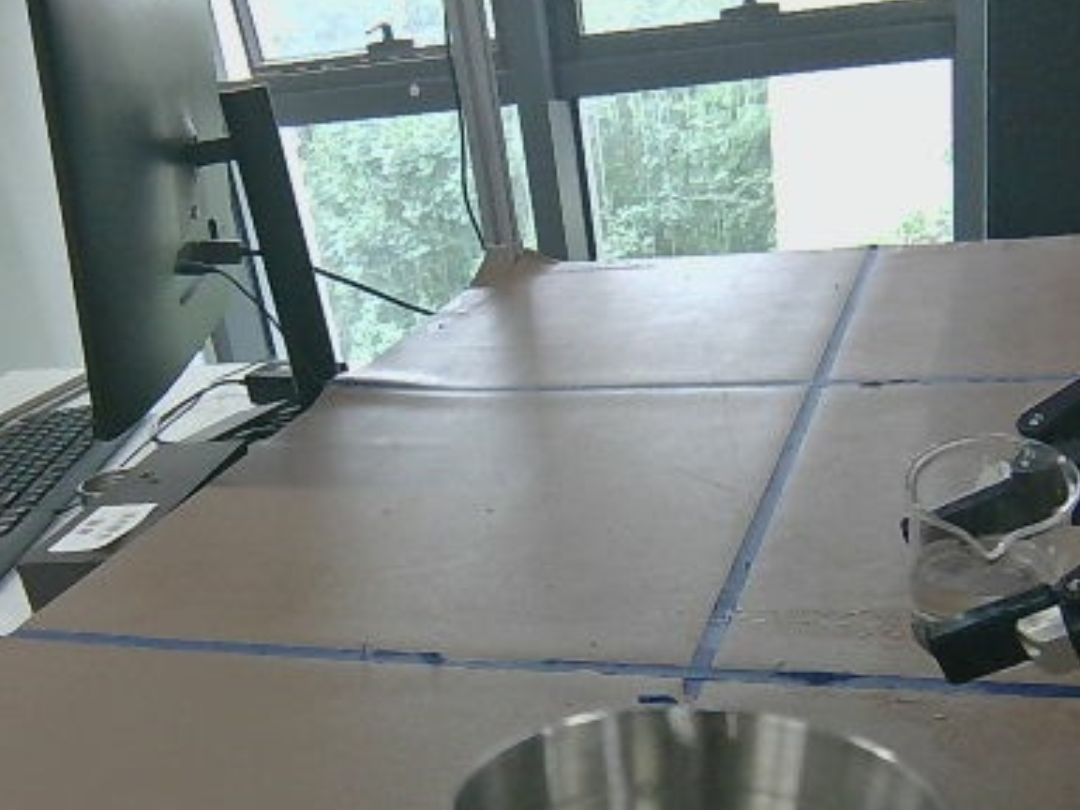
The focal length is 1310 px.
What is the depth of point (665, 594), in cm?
68.7
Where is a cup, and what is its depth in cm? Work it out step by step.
Position in the image: (994, 496)
Endpoints: (907, 528), (1064, 528)
Apparent size = 1064 − 907 = 157 px
True size ≈ 4.2 cm
Depth = focal length × true size ÷ apparent size = 1310 × 4.2 ÷ 157 = 35.0 cm
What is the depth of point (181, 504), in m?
0.886
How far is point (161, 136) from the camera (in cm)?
101.1
